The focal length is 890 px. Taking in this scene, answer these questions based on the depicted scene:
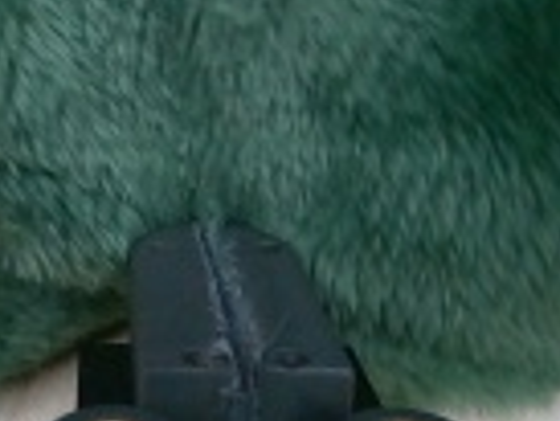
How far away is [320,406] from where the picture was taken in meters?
0.079

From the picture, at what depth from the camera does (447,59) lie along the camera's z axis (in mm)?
103

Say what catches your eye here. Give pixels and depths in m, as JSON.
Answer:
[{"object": "toy", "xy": [406, 38], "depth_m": 0.103}]

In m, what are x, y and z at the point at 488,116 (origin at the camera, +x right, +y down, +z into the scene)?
(0.022, -0.010, 0.104)

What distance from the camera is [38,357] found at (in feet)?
0.345

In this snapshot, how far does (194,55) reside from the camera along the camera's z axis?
10.4cm

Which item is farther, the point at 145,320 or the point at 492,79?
the point at 492,79

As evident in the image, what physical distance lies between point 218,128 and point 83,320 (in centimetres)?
2.7

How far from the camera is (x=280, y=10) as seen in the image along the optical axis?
103 millimetres

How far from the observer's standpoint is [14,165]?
10.1 centimetres

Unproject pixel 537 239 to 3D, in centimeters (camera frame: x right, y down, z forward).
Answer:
(2.8, 0.3, 10.6)

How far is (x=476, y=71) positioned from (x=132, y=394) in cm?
5.2

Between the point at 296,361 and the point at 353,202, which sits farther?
the point at 353,202

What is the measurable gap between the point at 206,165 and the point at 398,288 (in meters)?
0.023

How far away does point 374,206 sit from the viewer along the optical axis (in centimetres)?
10.5

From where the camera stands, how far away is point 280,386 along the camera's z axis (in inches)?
3.06
